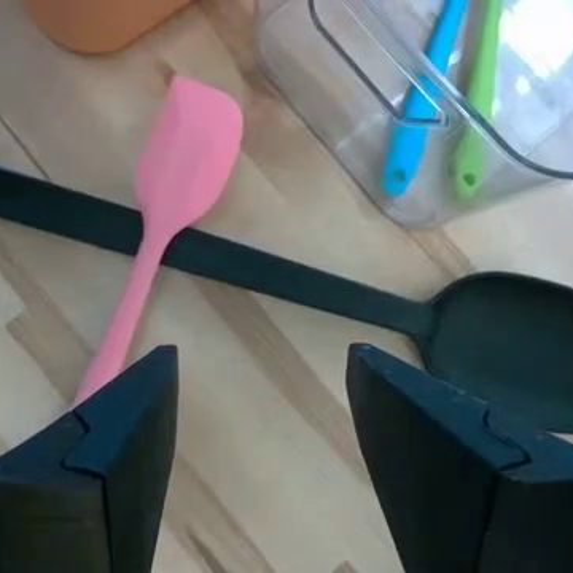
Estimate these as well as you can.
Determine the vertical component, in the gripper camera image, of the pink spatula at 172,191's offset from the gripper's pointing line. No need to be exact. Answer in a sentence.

The gripper's vertical error to the pink spatula at 172,191, expressed in its own frame, is 14 mm up.

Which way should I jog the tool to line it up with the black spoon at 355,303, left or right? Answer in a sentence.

To reach the black spoon at 355,303, the hand has to go right.

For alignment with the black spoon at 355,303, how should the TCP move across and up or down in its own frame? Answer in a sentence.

Aligning the claw with the black spoon at 355,303 in the gripper's own frame takes 50 mm right and 38 mm down.

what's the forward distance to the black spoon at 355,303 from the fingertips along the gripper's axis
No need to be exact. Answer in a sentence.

The approach depth from the fingertips to the black spoon at 355,303 is about 129 mm.

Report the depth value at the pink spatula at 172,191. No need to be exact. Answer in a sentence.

The pink spatula at 172,191 has a depth from the camera of 226 mm.

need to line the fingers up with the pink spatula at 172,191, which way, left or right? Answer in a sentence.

To line up with the pink spatula at 172,191, the gripper must shift left.

